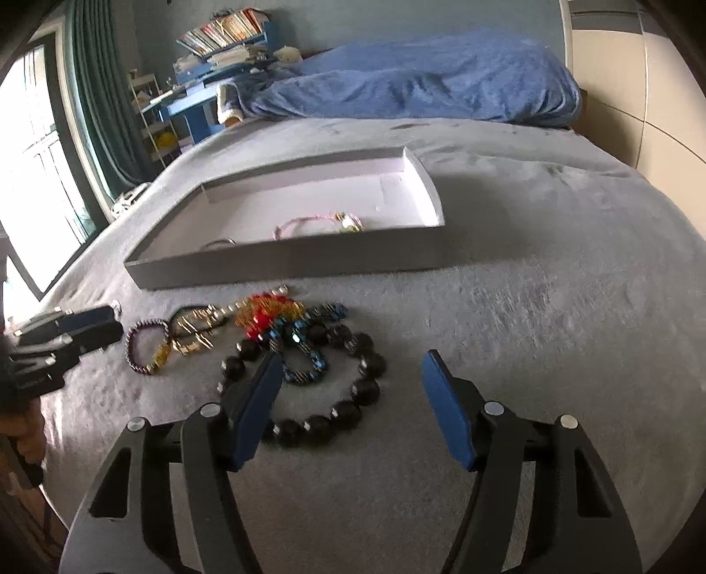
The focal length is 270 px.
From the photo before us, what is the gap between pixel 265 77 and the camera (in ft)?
3.068

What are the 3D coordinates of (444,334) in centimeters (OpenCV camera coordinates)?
(5.5, 2.6, 15.0)

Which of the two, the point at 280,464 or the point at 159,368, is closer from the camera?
the point at 280,464

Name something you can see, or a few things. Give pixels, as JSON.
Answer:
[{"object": "overexposed window", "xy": [30, 145]}]

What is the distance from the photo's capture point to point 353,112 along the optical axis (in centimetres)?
80.8

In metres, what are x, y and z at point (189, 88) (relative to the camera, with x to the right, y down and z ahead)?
(-0.946, -1.192, 1.063)

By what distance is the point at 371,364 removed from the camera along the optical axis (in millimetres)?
135

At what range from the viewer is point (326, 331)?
0.511 feet

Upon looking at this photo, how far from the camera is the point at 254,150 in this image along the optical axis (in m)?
0.575

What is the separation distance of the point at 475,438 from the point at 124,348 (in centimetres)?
25.6

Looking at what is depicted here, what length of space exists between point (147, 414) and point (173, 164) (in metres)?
0.739

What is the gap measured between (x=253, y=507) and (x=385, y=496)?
61 millimetres

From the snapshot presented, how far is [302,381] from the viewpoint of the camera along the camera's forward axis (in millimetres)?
139

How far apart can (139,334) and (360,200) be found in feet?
0.832

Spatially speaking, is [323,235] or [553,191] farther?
[553,191]

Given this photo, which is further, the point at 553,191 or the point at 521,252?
the point at 553,191

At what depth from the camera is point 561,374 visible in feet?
0.374

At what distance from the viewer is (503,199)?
0.848ft
